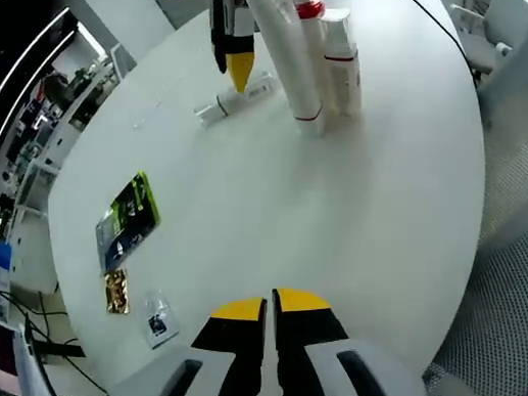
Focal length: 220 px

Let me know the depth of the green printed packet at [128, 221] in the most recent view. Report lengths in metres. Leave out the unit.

0.279

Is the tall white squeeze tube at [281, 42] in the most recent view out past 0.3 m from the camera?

no

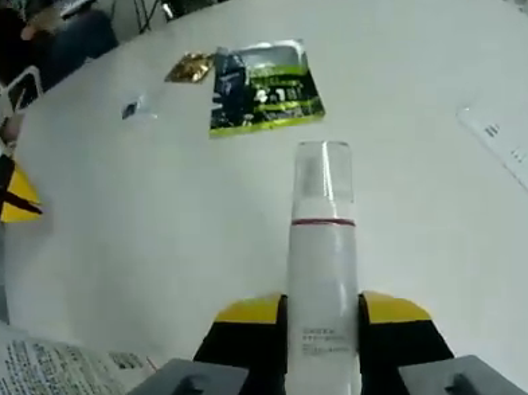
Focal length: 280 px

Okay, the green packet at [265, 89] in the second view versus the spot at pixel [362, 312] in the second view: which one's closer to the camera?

spot at pixel [362, 312] in the second view

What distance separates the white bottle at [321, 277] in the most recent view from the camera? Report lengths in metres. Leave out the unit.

0.101

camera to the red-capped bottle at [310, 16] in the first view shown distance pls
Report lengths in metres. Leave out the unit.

0.132

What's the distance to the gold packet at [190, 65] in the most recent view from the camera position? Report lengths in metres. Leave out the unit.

0.348

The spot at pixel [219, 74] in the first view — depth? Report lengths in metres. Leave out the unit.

0.365

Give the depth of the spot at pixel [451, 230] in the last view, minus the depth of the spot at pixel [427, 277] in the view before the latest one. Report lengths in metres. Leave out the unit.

0.064

